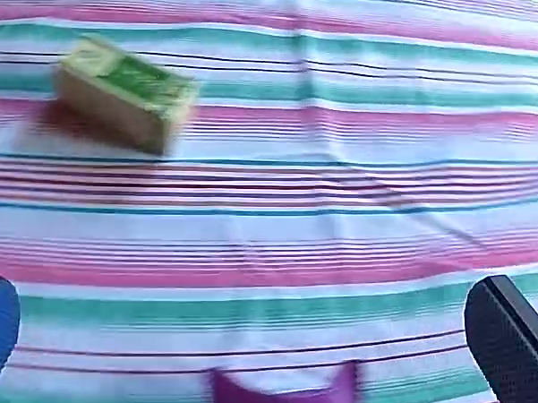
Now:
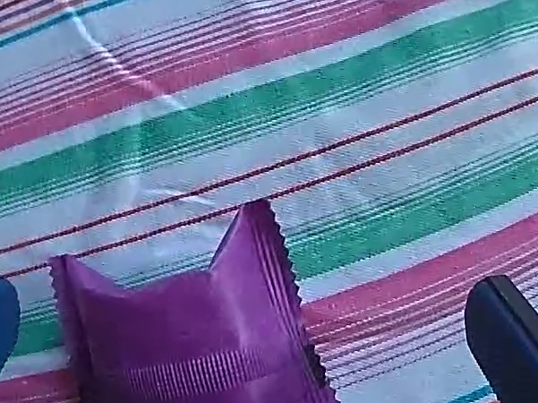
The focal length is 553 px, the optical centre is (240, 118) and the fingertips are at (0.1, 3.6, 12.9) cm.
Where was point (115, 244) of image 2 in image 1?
[235, 370]
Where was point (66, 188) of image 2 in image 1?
[205, 326]
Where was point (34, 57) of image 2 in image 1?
[188, 231]
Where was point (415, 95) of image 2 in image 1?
[433, 323]
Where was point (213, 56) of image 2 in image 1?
[316, 271]
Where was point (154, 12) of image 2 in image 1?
[279, 230]
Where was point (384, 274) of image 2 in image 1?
out of view
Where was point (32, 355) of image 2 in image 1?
out of view
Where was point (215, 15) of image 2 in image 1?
[319, 245]
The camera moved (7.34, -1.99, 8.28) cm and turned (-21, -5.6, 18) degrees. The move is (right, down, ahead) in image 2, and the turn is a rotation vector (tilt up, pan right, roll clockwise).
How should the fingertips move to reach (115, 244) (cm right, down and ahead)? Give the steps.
In image 1: (235, 370)
Lens distortion: noticeable, but triangulation still works here
Corrected for the turn = (235, 370) rotated by (21, 5.6, -18) degrees = (329, 138)
Parallax in x = 329 - 115 = 214 px
Pixels from centre = 329 - 240 = 89 px
Depth = (focal length * move right - pixels from centre * move ahead) / parallax = (553 * 7.34 - 89 * 8.28) / 214 = (4059.02 - 736.92) / 214 = 3322.1 / 214 = 15.5 cm
Right of the camera: about -3.6 cm
Down from the camera: about 3.7 cm
From the fingertips = (right, down, depth) - fingertips = (-3.6, 3.7, 15.5) - (0.1, 3.6, 12.9) = (-3.7, 0.1, 2.6) cm
Would the fingertips close on that exact spot? no
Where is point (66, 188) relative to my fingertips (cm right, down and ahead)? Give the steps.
In image 1: (205, 326)
Lens distortion: noticeable, but triangulation still works here
Corrected for the turn = (205, 326) rotated by (21, 5.6, -18) degrees = (291, 110)
Parallax in x = 291 - 66 = 225 px
Pixels from centre = 291 - 240 = 51 px
Depth = (focal length * move right - pixels from centre * move ahead) / parallax = (553 * 7.34 - 51 * 8.28) / 225 = (4059.02 - 422.28) / 225 = 3636.74 / 225 = 16.2 cm
Right of the camera: about -5.3 cm
Down from the camera: about 2.1 cm
From the fingertips = (right, down, depth) - fingertips = (-5.3, 2.1, 16.2) - (0.1, 3.6, 12.9) = (-5.4, -1.5, 3.3) cm
Would the fingertips close on that exact spot? no
